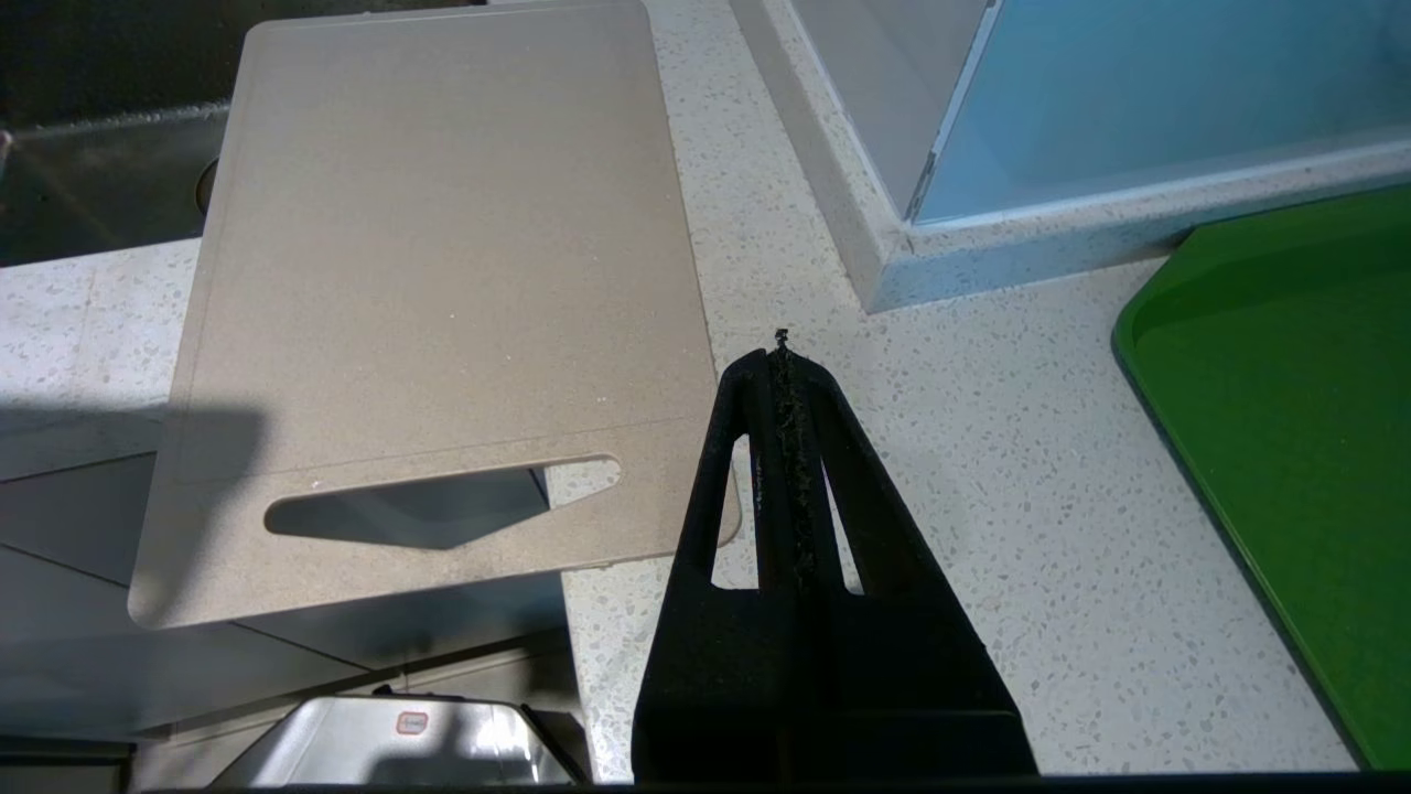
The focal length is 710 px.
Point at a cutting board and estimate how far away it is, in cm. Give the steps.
Location: (448, 315)
Opposite edges: (184, 326), (698, 289)
Apparent size = sqrt((698 - 184)**2 + (326 - 289)**2) = 515 px
Actual size ~ 25.1 cm
Distance = focal length * actual size / apparent size = 710 * 25.1 / 515 = 34.6 cm
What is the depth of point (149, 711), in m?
0.850
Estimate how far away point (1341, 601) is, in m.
0.287
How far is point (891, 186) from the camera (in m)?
0.325
